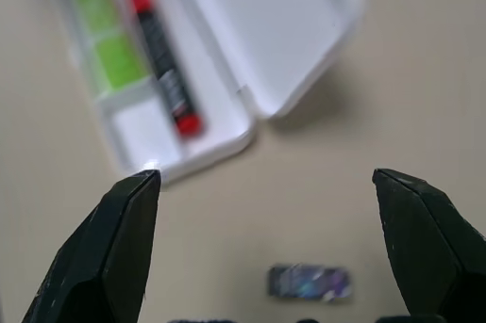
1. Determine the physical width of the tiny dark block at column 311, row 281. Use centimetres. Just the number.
1.9
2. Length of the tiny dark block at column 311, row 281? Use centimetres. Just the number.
4.7
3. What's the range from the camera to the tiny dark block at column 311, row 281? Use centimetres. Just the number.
20.3
